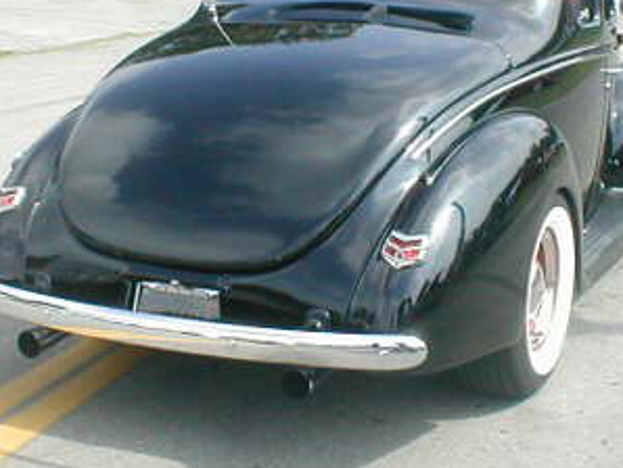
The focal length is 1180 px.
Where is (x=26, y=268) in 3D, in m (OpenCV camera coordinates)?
(-0.94, 0.11, 3.94)

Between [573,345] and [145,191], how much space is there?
6.39ft

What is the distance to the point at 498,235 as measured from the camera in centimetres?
385

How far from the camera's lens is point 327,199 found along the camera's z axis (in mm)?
3722

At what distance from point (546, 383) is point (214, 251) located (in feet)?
4.76

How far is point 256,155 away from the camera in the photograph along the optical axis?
385cm

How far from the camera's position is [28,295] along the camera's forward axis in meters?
3.81

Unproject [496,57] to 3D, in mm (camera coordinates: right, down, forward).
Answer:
(719, -685, 4550)

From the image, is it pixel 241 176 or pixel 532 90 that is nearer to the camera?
pixel 241 176

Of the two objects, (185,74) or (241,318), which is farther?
(185,74)

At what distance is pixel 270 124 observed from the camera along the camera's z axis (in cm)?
394

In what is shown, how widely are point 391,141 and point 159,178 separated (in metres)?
0.77

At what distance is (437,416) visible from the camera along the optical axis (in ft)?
13.4

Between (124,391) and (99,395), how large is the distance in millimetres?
89

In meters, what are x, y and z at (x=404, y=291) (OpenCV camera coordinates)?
(0.28, 0.17, 3.57)

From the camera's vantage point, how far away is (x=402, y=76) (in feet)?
13.7

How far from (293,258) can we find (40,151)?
125cm

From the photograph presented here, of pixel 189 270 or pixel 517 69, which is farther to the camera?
pixel 517 69

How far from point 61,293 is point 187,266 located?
1.47 feet

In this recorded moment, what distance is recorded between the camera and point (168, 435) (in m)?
3.85

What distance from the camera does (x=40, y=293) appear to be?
12.6 ft
